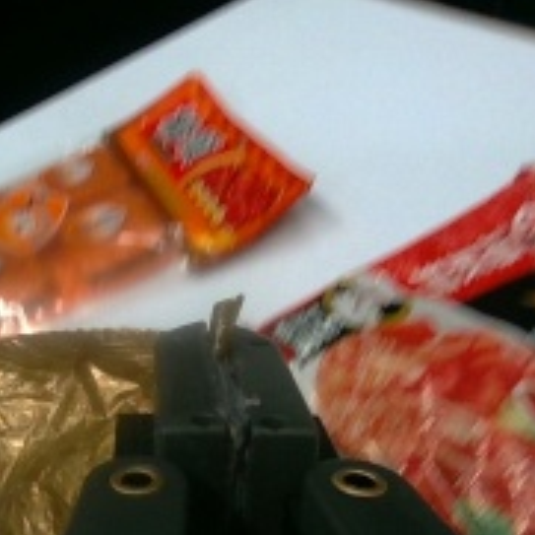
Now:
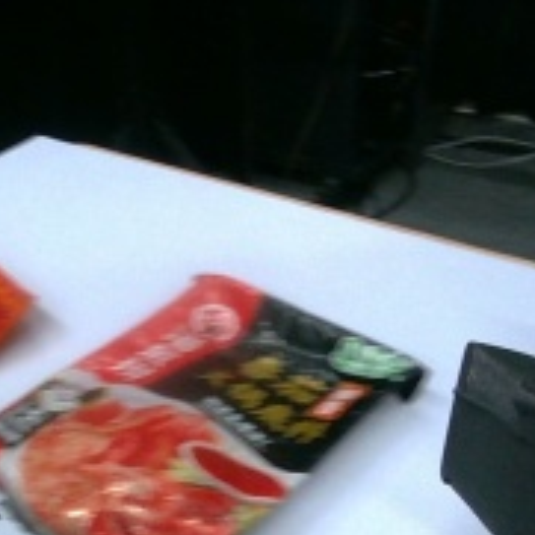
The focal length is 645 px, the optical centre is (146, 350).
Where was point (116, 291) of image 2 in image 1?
[399, 175]
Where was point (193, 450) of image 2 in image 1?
[527, 395]
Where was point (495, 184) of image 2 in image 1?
out of view
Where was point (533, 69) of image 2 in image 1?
out of view
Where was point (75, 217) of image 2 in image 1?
[343, 78]
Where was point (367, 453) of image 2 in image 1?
out of view
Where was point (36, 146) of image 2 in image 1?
out of view
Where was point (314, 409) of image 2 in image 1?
out of view
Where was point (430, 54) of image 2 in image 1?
out of view
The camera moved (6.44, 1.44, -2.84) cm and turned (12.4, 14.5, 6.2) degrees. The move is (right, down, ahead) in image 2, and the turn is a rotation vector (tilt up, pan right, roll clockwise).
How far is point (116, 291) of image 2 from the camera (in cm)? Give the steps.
In image 1: (399, 175)
Lens distortion: small
Without the rotation = (399, 175) rotated by (-12.4, -14.5, -6.2) degrees = (208, 310)
Disparity in x = 208 - 116 = 92 px
Pixels from centre = 208 - 146 = 62 px
Depth = (focal length * move right - pixels from centre * move ahead) / disparity = (645 * 6.44 - 62 * (-2.84)) / 92 = (4153.8 - (-176.08)) / 92 = 4329.88 / 92 = 47.1 cm
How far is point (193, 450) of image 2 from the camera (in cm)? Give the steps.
In image 1: (527, 395)
Lens distortion: small
Without the rotation = (527, 395) rotated by (-12.4, -14.5, -6.2) degrees = (349, 497)
Disparity in x = 349 - 193 = 156 px
Pixels from centre = 349 - 146 = 203 px
Depth = (focal length * move right - pixels from centre * move ahead) / disparity = (645 * 6.44 - 203 * (-2.84)) / 156 = (4153.8 - (-576.52)) / 156 = 4730.32 / 156 = 30.3 cm
